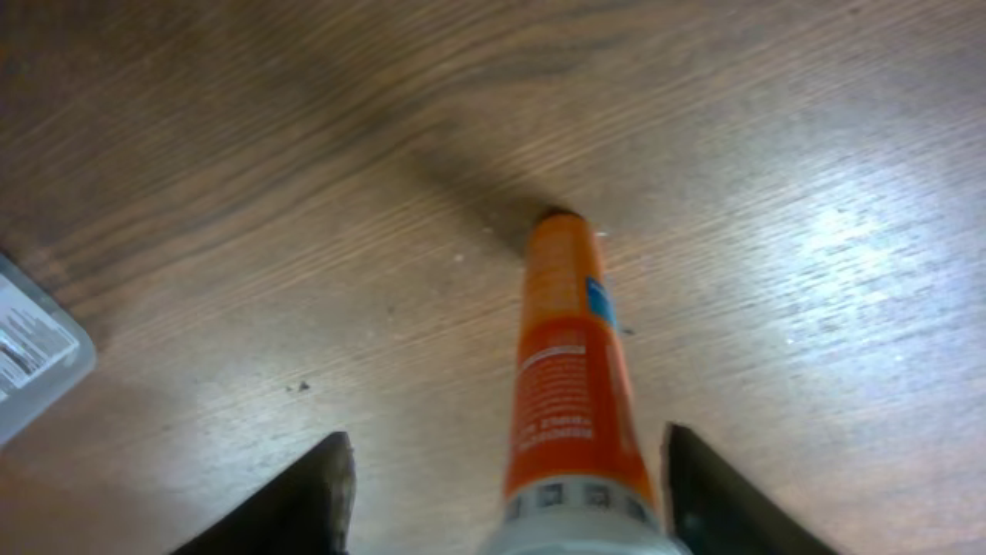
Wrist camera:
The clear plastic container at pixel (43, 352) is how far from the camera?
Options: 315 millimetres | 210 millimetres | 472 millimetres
210 millimetres
